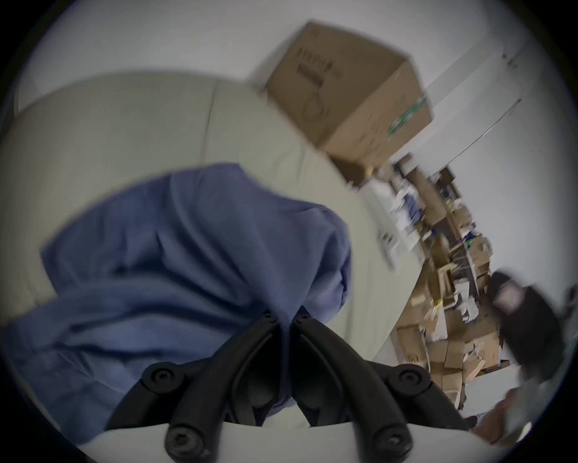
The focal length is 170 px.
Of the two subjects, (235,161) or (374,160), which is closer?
(235,161)

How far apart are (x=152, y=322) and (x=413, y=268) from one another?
0.686 meters

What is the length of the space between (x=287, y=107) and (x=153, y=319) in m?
0.765

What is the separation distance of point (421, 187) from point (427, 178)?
11.1 cm

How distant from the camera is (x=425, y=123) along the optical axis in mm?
573

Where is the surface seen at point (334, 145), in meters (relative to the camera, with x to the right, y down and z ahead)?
(0.169, -0.320, 0.590)

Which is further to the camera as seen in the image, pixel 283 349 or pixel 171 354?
pixel 171 354

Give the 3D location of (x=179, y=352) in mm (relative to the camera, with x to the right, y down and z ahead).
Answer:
(-109, 122, 124)

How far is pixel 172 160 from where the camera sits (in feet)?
0.726

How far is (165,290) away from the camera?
14.1cm

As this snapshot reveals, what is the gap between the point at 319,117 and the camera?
0.536 meters

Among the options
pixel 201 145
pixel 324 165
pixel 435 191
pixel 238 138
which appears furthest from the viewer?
pixel 435 191

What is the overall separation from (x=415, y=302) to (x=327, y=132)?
115.5 cm

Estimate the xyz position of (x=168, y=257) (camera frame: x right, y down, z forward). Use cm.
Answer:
(-12.5, 2.7, 15.1)

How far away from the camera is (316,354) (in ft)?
0.207

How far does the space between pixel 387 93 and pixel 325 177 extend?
381 millimetres

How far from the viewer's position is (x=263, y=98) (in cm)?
51.3

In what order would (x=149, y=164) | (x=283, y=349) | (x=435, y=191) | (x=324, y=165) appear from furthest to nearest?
(x=435, y=191) → (x=324, y=165) → (x=149, y=164) → (x=283, y=349)

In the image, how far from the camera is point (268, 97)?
0.541 meters

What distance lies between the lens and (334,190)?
42.5 cm

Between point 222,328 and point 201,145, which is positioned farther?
point 201,145

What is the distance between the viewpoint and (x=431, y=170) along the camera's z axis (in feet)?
6.072

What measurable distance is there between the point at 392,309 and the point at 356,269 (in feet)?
0.522
